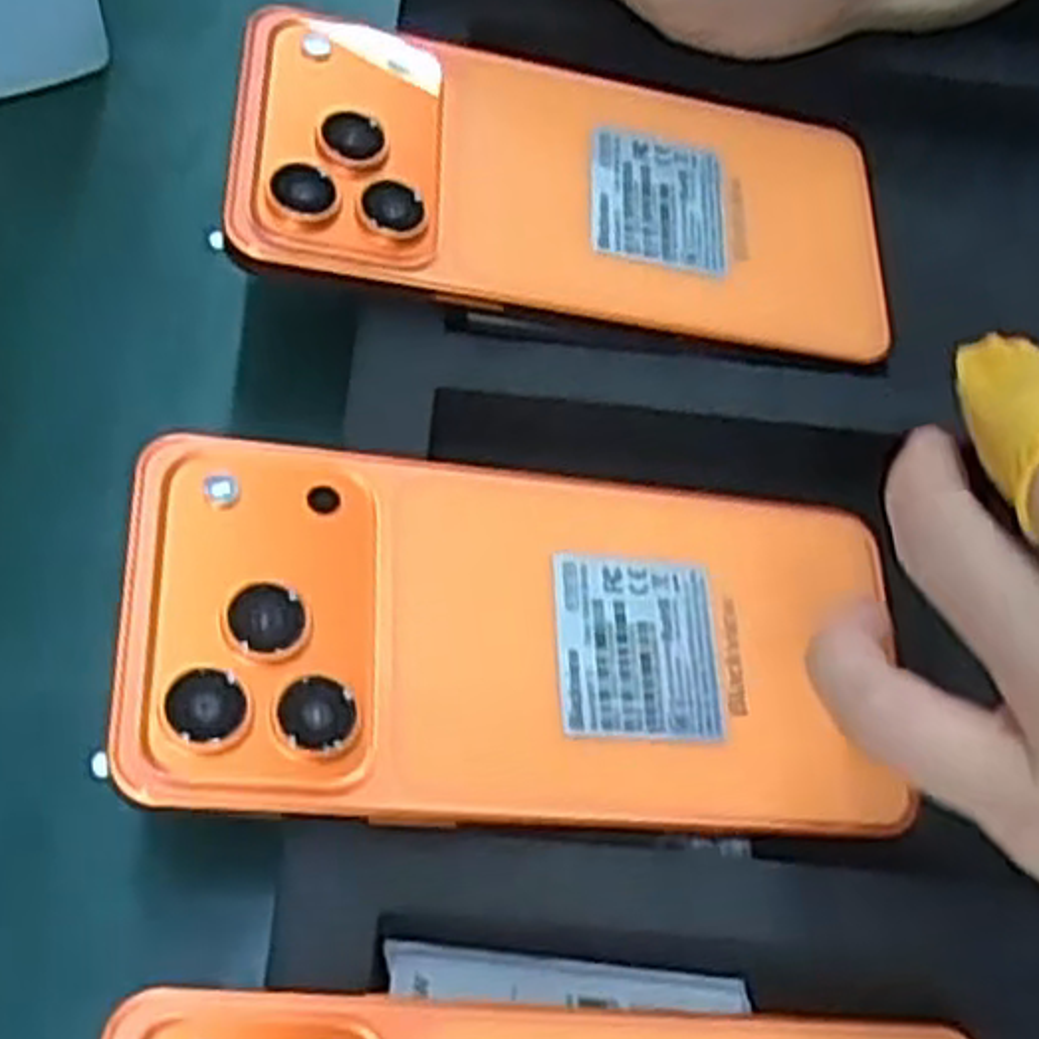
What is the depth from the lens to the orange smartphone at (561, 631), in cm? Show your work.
Edges: (107, 740), (916, 798)
Actual size across the view ≈ 16.4 cm
Size in pixels = sqrt((916 - 107)^2 + (798 - 740)^2) = 811 px
Focal length ≈ 1320 px
Depth = focal length * actual size / size in pixels = 1320 * 16.4 / 811 = 26.7 cm
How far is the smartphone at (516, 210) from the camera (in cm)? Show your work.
Edges: (230, 139), (882, 265)
Actual size across the view ≈ 16.1 cm
Size in pixels = sqrt((882 - 230)^2 + (265 - 139)^2) = 664 px
Depth = focal length * actual size / size in pixels = 1320 * 16.1 / 664 = 32.0 cm
